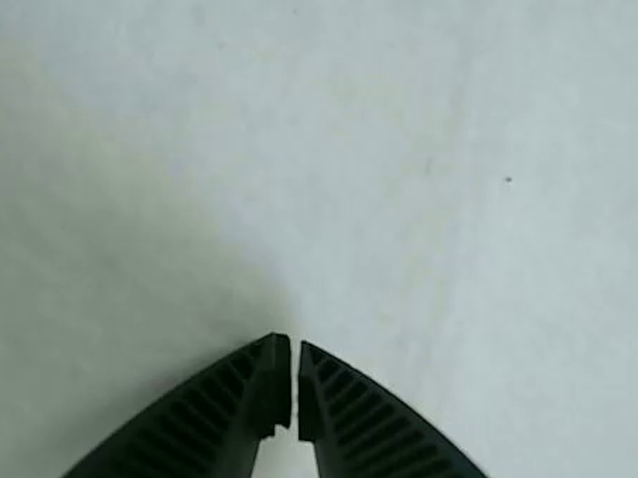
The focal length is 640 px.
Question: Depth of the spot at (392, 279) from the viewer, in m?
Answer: Close to 0.128 m.

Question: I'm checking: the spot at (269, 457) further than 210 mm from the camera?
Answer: No

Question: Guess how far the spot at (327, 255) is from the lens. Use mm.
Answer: Around 125 mm.

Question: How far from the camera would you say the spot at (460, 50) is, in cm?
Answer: Its depth is about 12.7 cm.

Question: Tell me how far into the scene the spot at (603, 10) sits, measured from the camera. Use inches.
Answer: Roughly 5.2 in from the viewpoint.

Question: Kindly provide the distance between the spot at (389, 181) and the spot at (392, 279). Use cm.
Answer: Around 2.0 cm.

